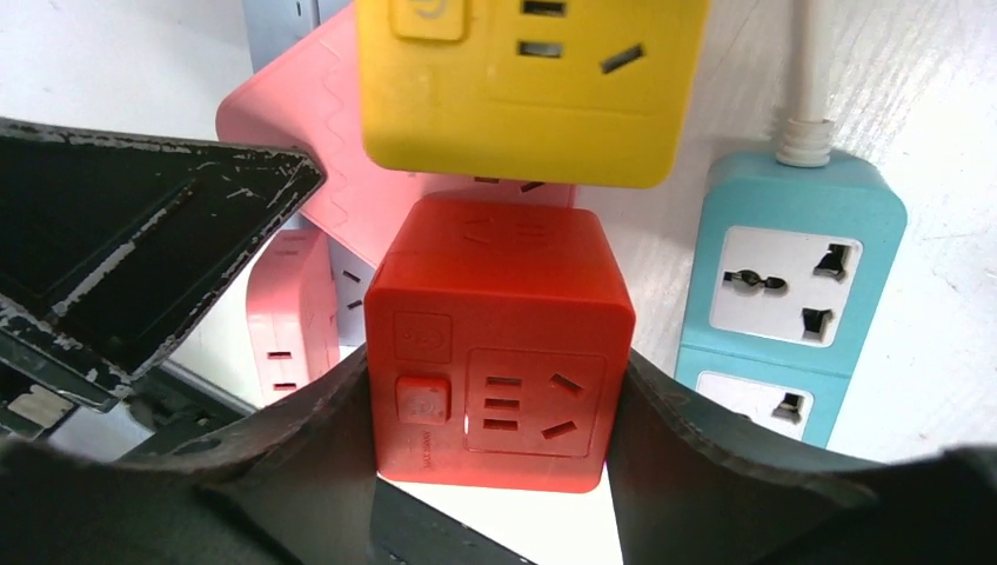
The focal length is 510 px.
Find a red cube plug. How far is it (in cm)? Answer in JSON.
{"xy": [500, 308], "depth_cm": 10.7}
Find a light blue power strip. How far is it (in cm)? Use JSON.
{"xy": [777, 320], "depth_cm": 14.7}
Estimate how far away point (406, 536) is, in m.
0.326
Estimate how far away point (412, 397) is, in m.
0.115
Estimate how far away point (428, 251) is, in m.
0.122
